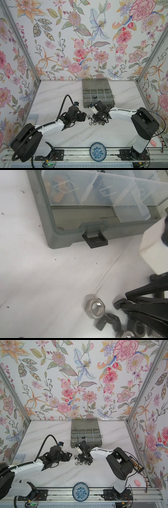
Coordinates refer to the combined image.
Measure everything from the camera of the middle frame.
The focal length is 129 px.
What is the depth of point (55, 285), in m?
0.168
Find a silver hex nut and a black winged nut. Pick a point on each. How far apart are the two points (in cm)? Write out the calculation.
Silver hex nut: at (95, 308), depth ≈ 17.2 cm
Black winged nut: at (118, 304), depth ≈ 19.4 cm
Difference across the image ≈ 3.9 cm
Depth difference = 19.4 − 17.2 = 2.2 cm
Total distance = √(difference across the image² + depth difference²) = √(3.9² + 2.2²) = 4.5 cm
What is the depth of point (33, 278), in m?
0.159
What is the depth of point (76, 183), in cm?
16.7
